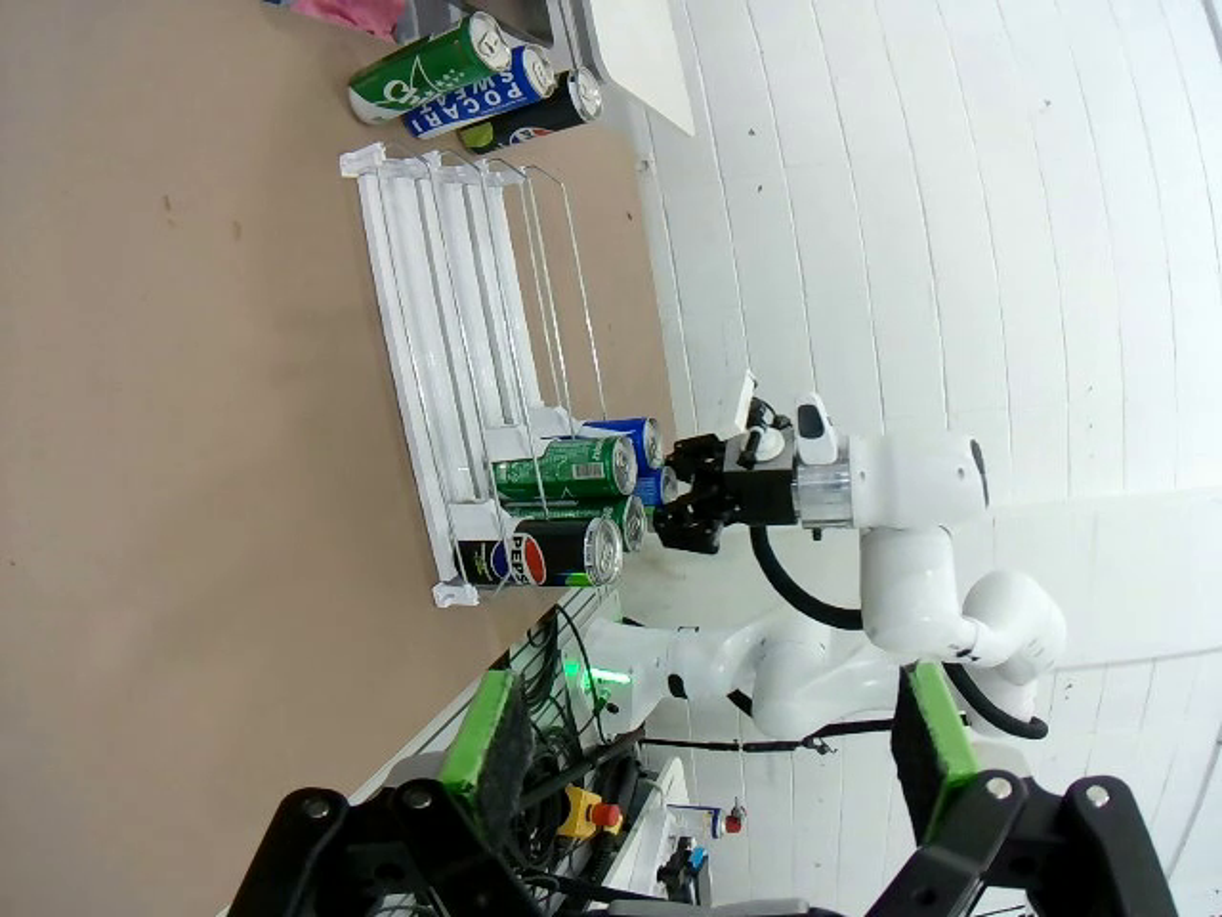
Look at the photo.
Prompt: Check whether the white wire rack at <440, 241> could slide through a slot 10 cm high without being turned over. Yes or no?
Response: yes

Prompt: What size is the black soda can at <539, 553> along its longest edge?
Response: 13.8 cm

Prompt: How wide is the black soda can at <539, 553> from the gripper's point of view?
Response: 5.2 cm

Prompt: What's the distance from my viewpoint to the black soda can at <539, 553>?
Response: 53.4 cm

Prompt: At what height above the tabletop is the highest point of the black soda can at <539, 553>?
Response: 14.6 cm

